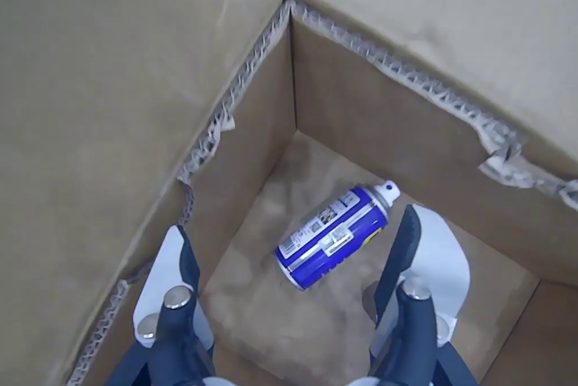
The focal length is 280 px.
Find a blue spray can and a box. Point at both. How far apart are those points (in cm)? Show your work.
Blue spray can: pixel (354, 219), depth ≈ 22.3 cm
Box: pixel (137, 77), depth ≈ 8.9 cm
Gap in the image plane ≈ 11.0 cm
Depth gap = 22.3 − 8.9 = 13.4 cm
Total distance = √(gap in the image plane² + depth gap²) = √(11.0² + 13.4²) = 17.3 cm
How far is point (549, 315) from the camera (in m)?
0.246
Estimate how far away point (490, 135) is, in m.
0.125
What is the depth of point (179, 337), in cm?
7.5
